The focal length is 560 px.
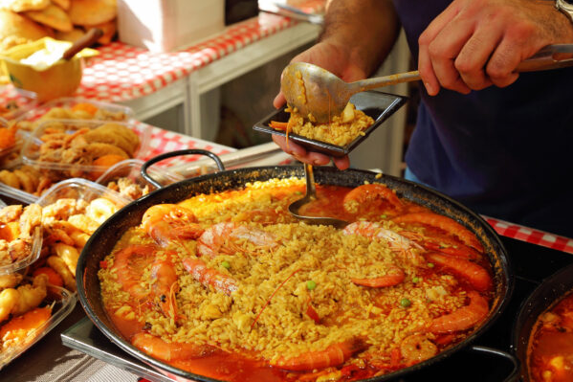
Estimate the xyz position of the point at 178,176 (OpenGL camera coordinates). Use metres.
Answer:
(-0.42, 0.06, -2.19)

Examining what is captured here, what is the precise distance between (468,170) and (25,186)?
1821mm

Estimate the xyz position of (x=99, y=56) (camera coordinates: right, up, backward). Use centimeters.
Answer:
(-125, 90, -376)

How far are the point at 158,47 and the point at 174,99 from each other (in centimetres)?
45

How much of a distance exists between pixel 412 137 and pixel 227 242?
148cm

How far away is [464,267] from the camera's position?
1.57 m

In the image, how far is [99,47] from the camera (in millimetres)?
3891

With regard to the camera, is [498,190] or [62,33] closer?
[498,190]

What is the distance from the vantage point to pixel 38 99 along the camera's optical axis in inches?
120

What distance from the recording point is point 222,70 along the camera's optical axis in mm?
3920

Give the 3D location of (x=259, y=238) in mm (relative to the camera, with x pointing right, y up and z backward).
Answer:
(-78, -140, -1645)

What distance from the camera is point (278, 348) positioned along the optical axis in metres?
1.28

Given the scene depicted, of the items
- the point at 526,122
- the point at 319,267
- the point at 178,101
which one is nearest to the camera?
the point at 319,267

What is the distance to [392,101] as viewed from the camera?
177cm

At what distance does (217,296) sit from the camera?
4.70 ft

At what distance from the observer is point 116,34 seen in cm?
399

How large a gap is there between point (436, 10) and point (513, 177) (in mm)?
749

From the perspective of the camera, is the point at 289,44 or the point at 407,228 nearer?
the point at 407,228

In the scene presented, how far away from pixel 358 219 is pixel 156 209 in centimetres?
65

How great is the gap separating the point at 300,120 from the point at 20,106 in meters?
1.95

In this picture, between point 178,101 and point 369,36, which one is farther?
point 178,101

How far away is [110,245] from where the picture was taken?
65.7 inches

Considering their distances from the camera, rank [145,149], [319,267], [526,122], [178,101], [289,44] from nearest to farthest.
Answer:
[319,267], [526,122], [145,149], [178,101], [289,44]
